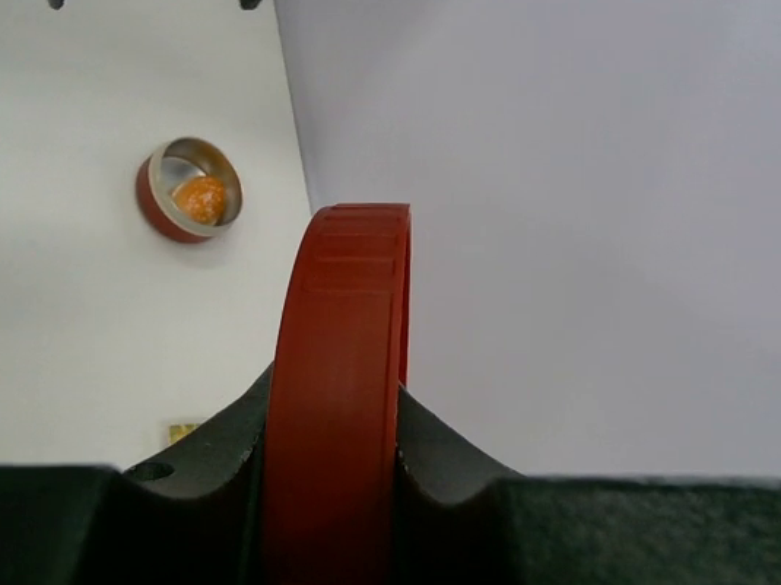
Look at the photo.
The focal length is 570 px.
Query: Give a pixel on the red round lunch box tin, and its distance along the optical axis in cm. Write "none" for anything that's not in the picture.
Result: (190, 191), 62.6 cm
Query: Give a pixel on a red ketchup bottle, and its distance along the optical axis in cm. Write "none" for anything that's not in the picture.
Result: none
